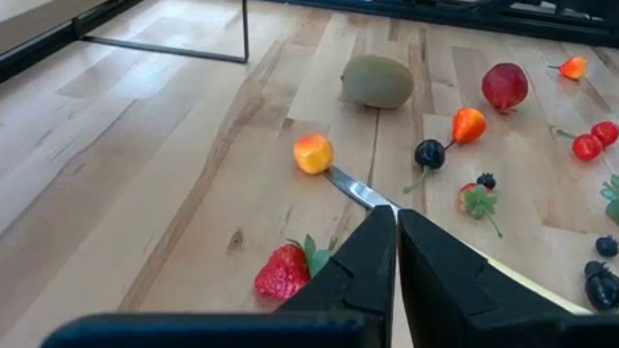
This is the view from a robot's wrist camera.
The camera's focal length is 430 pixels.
If the red apple-like ball slides left in the image, does the sideways gap between it and the kiwi get smaller?
Answer:
yes
In normalised coordinates running from -1 at the right edge to +1 at the left edge, is the red apple-like ball's horizontal coordinate negative or positive?
Answer:
negative
